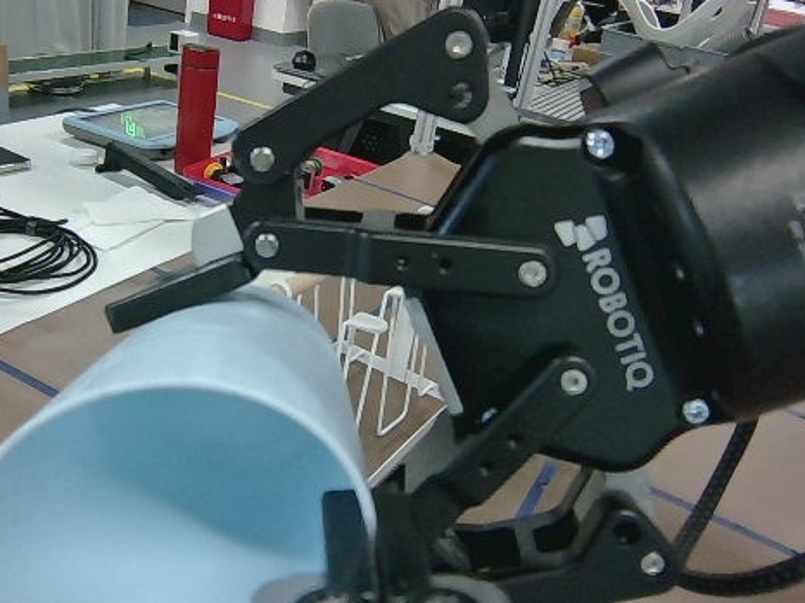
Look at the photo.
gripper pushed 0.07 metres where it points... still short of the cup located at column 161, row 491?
No.
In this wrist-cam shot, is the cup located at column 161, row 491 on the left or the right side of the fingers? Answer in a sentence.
For alignment with the cup located at column 161, row 491, the direction of travel is left.
